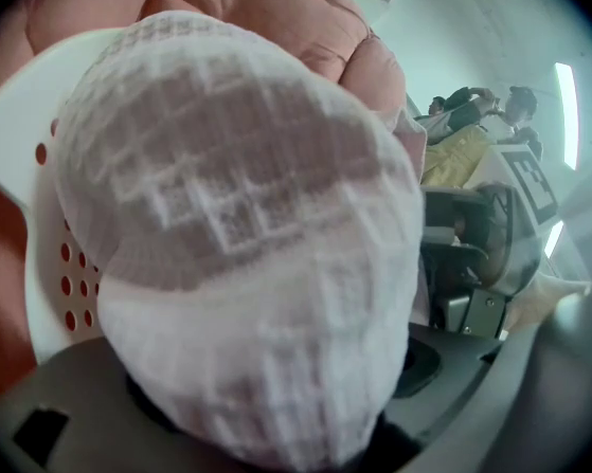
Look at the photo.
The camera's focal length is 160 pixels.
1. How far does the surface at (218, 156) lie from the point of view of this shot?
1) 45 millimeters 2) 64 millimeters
2
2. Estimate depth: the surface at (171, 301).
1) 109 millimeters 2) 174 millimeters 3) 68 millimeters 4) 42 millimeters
3
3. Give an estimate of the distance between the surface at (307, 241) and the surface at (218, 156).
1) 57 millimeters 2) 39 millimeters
1
